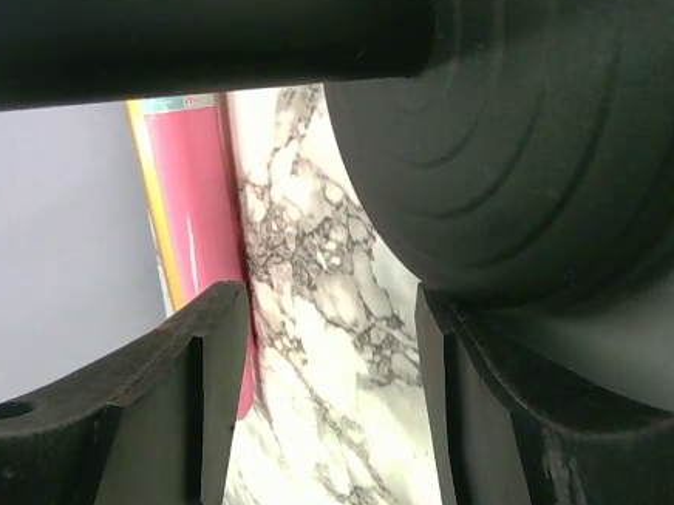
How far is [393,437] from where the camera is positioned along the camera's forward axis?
196mm

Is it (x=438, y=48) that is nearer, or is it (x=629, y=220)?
(x=629, y=220)

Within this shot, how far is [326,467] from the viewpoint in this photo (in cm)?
26.2

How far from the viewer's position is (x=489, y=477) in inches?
2.99

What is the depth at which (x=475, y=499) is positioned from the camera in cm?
8.7

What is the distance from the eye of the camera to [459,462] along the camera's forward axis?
99 mm

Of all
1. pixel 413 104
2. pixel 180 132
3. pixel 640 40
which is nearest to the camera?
pixel 640 40

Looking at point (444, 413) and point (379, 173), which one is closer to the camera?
point (444, 413)

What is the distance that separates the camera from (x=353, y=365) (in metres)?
0.214

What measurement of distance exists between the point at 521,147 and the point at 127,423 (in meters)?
0.070

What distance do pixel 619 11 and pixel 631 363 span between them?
0.192 feet

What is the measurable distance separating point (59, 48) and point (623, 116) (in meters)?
0.075

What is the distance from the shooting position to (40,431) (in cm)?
6.0

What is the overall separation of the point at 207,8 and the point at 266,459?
31.3 centimetres

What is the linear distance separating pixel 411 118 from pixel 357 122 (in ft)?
0.077

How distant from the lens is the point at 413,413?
0.590 feet

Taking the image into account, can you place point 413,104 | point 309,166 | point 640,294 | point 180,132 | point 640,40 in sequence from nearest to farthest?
point 640,40, point 640,294, point 413,104, point 309,166, point 180,132

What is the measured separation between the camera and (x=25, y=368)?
25.46 inches

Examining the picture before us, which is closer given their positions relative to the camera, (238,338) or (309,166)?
(238,338)

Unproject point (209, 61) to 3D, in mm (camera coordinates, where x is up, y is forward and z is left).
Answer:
(28, 89, 19)

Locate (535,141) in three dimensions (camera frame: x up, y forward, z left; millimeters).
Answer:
(18, 94, -31)

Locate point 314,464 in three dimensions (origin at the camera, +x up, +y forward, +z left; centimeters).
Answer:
(-9.4, 27.7, 1.0)

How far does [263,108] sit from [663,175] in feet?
0.630
